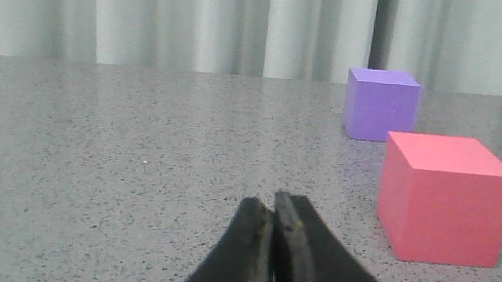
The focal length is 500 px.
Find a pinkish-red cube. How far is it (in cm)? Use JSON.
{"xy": [446, 190], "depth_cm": 28.7}
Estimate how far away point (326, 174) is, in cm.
41.1
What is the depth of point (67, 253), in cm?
28.0
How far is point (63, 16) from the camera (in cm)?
71.3
